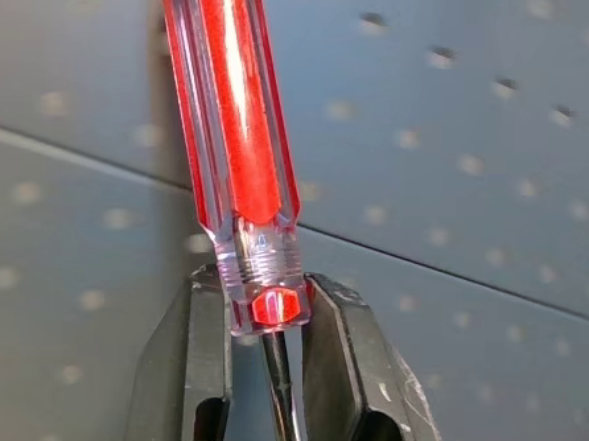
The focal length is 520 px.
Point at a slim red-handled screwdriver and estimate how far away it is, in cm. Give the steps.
Pixel: (238, 149)
Edge pixels: (198, 216), (298, 198)
Size in pixels = √((298 - 198)² + (216 - 198)²) = 102 px
True size ≈ 2.3 cm
Distance = focal length · true size / size in pixels = 520 · 2.3 / 102 = 11.7 cm
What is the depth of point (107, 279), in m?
0.149
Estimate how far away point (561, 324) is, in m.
0.191
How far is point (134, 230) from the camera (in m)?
0.148
